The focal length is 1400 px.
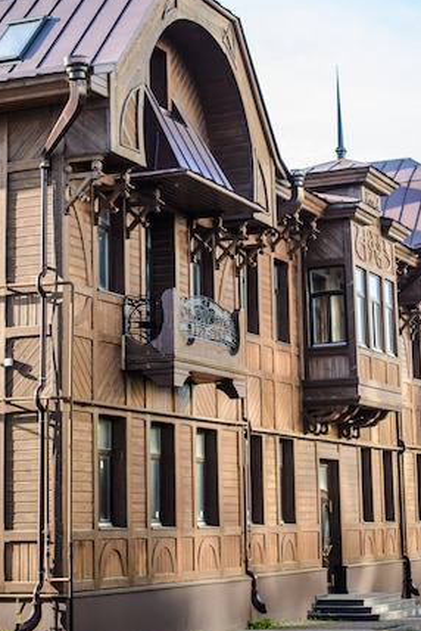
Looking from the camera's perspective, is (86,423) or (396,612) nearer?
(86,423)

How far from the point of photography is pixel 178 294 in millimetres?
22406

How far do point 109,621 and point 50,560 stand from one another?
1634 millimetres

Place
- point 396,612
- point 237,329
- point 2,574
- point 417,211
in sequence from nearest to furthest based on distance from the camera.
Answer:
point 2,574 < point 237,329 < point 396,612 < point 417,211

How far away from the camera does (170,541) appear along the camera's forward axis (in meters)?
23.3

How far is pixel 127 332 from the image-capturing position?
2251cm

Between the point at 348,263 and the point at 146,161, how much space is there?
841 cm

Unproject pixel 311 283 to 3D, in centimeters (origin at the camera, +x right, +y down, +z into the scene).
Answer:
(217, -68, 3021)

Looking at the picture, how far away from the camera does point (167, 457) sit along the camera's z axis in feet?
78.5

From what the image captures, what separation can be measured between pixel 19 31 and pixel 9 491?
7394 millimetres

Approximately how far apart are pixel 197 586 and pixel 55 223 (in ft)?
22.9

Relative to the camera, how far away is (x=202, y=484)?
25.4 metres

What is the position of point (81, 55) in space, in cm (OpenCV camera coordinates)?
(-189, -381, 2053)

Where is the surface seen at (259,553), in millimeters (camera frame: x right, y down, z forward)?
(939, 4517, 26868)

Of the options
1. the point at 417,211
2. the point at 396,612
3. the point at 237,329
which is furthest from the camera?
the point at 417,211

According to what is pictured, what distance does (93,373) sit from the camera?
21.4 m

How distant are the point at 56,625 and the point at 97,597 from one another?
1009mm

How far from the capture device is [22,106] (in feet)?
69.6

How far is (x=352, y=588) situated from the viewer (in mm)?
30977

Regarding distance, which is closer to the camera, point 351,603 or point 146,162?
point 146,162

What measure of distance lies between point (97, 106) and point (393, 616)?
519 inches

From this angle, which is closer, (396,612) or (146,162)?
(146,162)

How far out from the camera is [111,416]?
72.5 feet
